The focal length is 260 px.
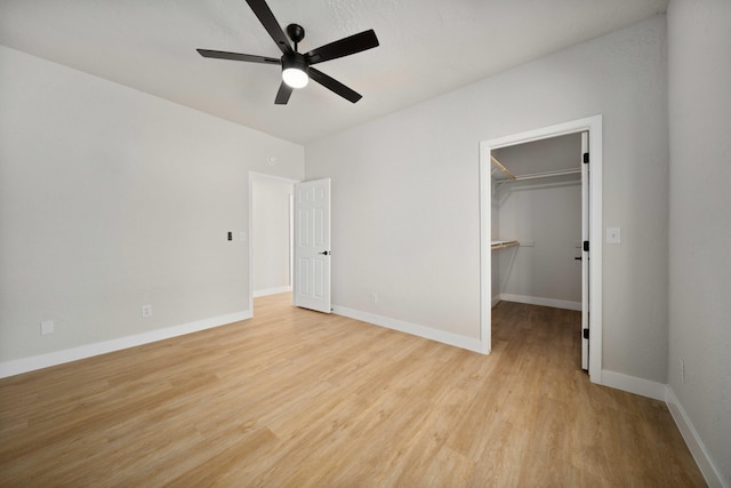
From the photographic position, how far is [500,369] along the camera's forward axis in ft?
7.84

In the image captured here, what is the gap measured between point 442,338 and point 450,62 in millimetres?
2825

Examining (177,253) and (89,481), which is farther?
(177,253)

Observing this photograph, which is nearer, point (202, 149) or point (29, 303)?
point (29, 303)

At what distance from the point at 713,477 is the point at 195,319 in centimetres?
439

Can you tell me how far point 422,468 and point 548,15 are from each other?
3057 millimetres

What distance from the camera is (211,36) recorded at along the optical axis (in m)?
2.12

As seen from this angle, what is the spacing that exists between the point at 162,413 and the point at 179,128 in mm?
3112

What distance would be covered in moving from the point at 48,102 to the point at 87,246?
137cm

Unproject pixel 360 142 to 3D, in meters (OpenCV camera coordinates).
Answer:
(-0.08, -1.49, 3.86)

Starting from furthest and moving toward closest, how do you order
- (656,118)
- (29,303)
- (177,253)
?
1. (177,253)
2. (29,303)
3. (656,118)

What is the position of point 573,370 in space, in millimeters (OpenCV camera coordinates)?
(1846, 1123, 2336)

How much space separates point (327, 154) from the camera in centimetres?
431

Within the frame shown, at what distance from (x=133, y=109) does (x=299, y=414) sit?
11.8 feet

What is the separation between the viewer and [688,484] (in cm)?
127

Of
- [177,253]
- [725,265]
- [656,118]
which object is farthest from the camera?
[177,253]

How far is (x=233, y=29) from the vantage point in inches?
80.5

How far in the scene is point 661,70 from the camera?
1.90m

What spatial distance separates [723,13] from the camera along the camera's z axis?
3.77 feet

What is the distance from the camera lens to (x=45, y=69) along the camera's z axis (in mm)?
2447

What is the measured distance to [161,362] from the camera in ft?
8.36

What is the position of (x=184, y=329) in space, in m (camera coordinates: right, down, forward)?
(-2.26, 1.07, 3.30)

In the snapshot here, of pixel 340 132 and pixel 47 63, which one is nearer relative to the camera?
pixel 47 63
